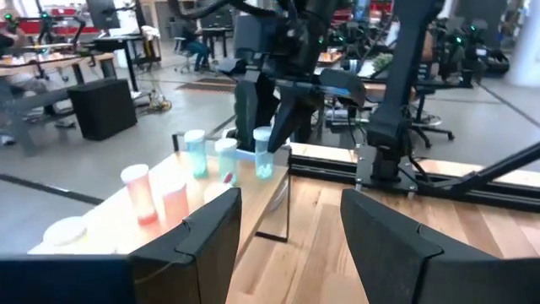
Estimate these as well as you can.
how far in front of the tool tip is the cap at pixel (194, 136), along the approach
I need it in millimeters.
approximately 259mm

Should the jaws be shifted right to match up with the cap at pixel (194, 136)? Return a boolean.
false

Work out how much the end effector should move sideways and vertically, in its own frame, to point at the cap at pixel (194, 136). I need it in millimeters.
left 115mm / down 48mm

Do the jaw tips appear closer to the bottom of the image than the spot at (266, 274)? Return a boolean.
false

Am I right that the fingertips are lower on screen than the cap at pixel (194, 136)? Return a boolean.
true

